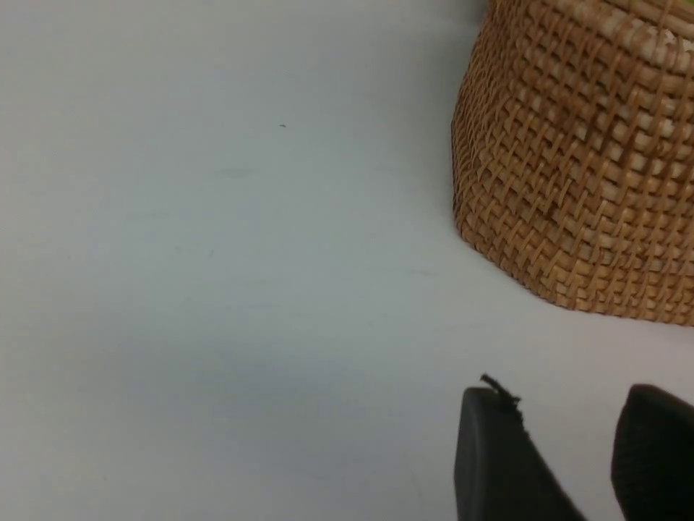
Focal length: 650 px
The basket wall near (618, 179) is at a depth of 0.234 meters.
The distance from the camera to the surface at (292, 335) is 0.250 meters.
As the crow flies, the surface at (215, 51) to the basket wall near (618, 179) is 0.258 meters.
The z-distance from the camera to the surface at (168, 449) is 0.210 meters.
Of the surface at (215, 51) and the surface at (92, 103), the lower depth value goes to the surface at (92, 103).
